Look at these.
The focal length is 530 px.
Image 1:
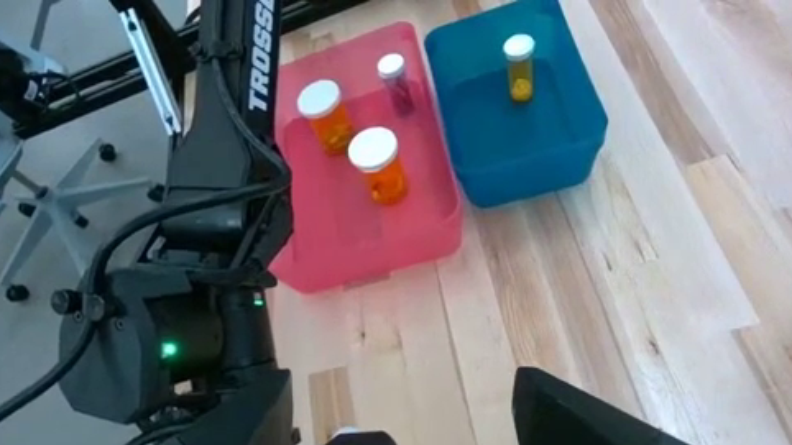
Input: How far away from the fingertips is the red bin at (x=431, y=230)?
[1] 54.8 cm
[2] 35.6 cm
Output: 2
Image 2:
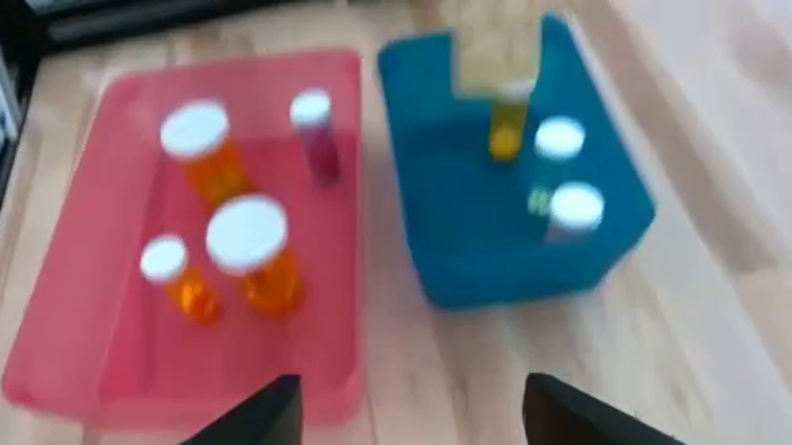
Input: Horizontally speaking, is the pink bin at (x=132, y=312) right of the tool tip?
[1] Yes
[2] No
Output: 2
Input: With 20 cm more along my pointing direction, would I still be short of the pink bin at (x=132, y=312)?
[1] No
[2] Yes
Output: 2
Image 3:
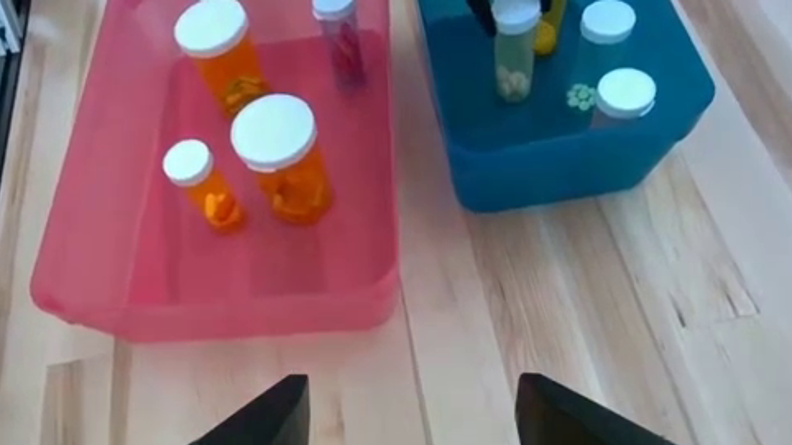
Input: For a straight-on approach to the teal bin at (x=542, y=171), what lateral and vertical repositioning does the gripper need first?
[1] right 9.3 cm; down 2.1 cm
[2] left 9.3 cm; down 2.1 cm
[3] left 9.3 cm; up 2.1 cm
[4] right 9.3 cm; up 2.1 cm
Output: 4
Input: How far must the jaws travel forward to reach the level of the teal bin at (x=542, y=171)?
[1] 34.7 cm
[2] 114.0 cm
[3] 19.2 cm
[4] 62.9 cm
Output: 3
